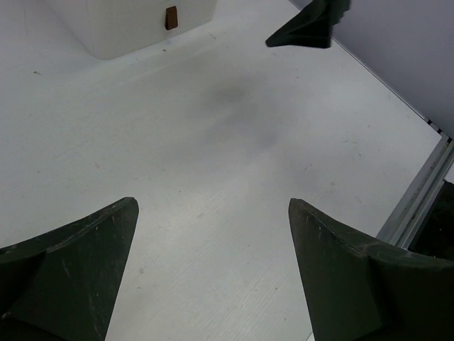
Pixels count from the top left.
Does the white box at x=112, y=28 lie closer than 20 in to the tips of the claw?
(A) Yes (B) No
A
